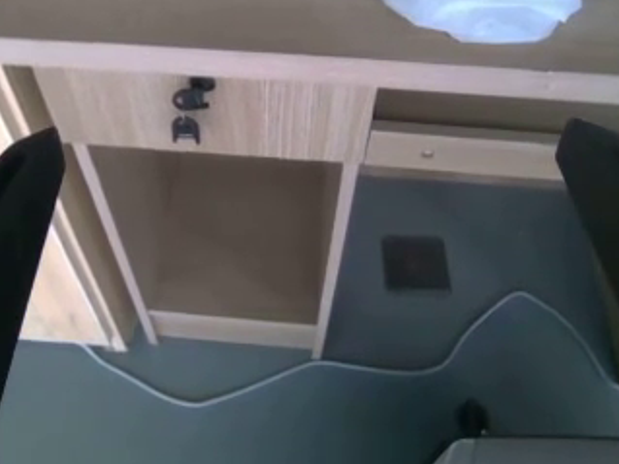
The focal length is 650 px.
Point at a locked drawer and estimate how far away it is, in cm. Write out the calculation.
Position in the image: (297, 121)
Endpoints: (49, 107), (367, 124)
Apparent size = √((367 − 49)² + (124 − 107)²) = 318 px
Real size ≈ 28.5 cm
Distance = focal length × real size / apparent size = 650 × 28.5 / 318 = 58.3 cm
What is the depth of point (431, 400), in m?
1.013
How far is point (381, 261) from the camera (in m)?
1.141
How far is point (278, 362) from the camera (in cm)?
104.7
